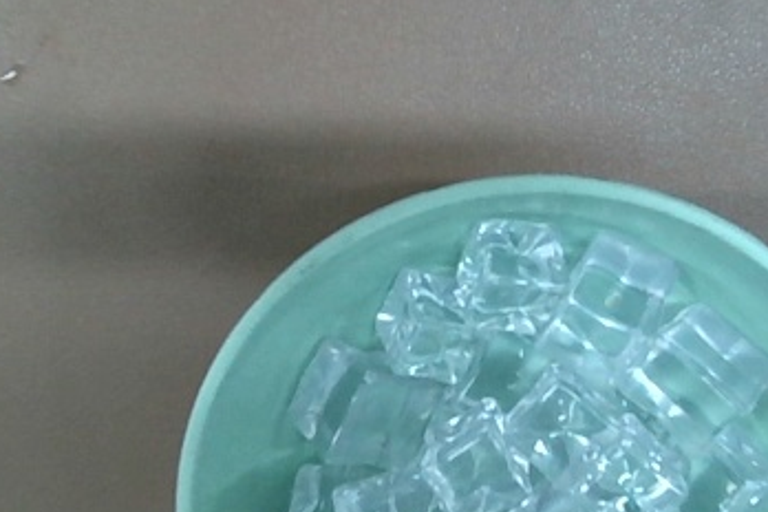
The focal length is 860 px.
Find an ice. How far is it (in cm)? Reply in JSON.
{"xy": [698, 374], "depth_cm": 17.6}
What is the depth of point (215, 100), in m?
0.20
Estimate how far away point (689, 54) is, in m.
0.19
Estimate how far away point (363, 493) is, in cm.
17.9
